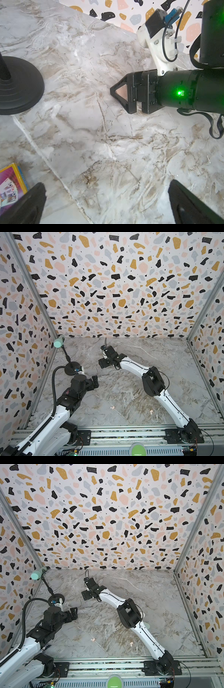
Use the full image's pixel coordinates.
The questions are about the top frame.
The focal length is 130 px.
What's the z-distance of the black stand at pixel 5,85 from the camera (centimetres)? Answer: 20.9 cm
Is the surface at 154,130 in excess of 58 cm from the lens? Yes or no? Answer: no
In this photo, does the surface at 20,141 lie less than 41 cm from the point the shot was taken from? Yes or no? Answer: yes
